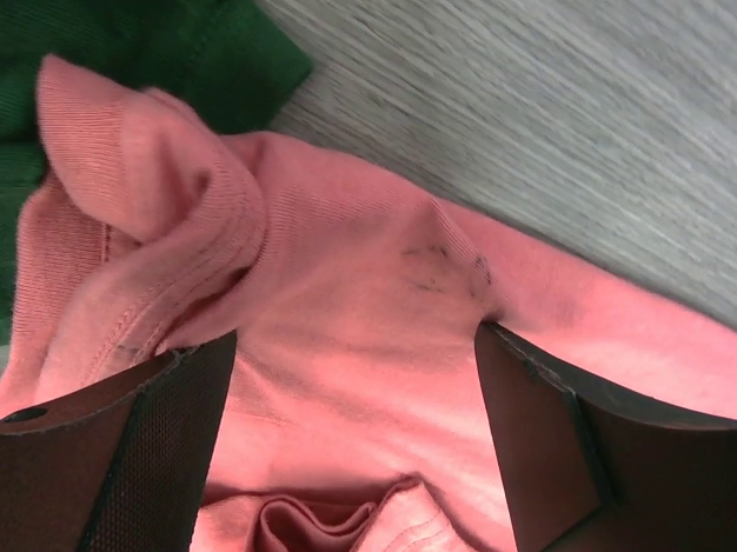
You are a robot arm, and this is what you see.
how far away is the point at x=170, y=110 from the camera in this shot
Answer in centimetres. 9.4 centimetres.
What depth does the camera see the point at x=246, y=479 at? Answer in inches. 6.8 inches.
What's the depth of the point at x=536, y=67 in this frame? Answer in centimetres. 12.5 centimetres.
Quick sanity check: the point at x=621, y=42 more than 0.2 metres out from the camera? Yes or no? No.
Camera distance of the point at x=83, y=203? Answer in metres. 0.099 metres.
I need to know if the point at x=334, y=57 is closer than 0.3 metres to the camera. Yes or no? Yes.
